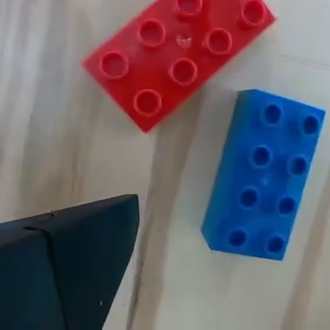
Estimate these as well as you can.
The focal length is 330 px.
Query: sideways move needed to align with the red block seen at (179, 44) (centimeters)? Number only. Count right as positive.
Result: -2.1
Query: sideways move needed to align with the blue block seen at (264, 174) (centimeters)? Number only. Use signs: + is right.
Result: 1.2
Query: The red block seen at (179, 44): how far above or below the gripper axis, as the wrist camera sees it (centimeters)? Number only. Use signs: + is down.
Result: -5.2
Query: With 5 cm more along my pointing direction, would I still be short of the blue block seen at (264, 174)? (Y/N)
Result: N.
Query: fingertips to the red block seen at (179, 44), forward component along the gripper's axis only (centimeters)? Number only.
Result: 2.5
